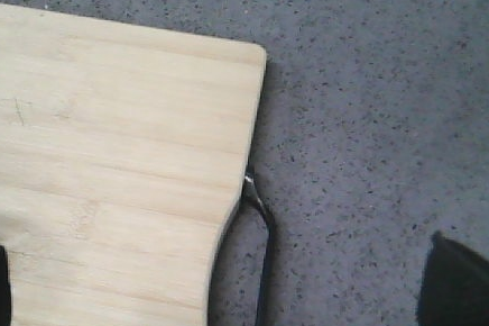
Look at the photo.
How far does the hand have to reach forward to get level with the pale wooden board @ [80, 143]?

Around 16.5 centimeters forward.

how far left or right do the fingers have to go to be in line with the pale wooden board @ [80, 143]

For the pale wooden board @ [80, 143]: 7.3 centimeters to the left.

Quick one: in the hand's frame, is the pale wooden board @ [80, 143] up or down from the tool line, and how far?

For the arm to point straight at the pale wooden board @ [80, 143], its up/down shift in the end effector's frame is 3.4 centimeters down.

